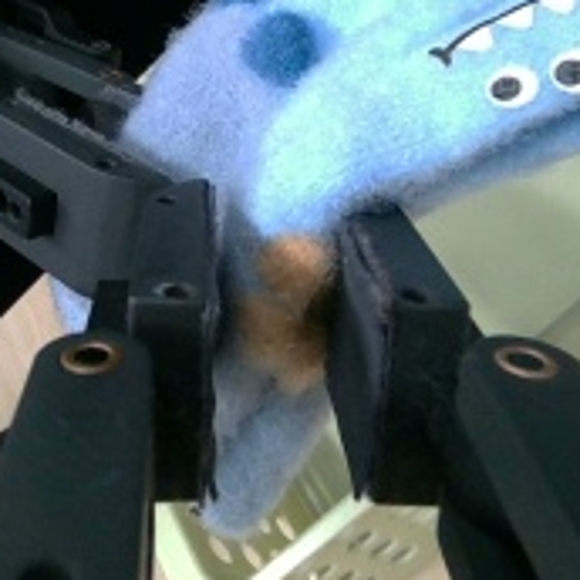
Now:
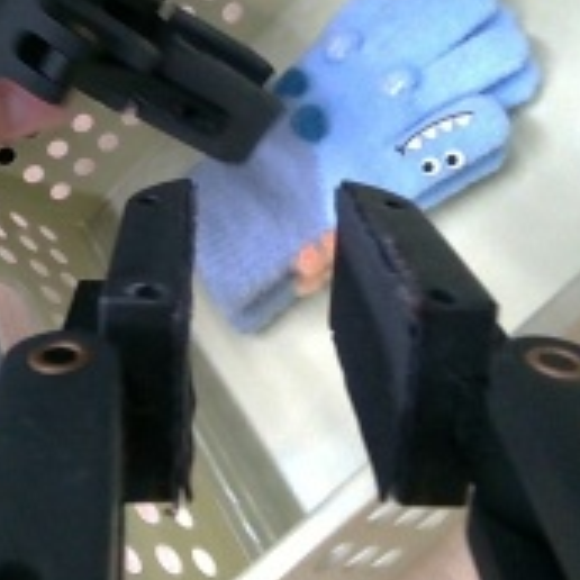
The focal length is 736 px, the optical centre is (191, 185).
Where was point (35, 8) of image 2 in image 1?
moved
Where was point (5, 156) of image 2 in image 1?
hidden
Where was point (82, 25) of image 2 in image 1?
moved
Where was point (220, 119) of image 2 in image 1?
moved
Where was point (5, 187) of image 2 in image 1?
hidden
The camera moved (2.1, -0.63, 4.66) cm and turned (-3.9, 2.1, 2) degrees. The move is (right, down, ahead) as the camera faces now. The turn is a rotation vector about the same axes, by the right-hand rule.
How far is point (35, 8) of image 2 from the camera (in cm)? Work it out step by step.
Match in image 1: it moved, so can't triangulate
Depth ≈ 17.0 cm
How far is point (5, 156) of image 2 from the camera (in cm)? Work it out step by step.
Match in image 1: hidden, so can't triangulate
Depth ≈ 30.3 cm
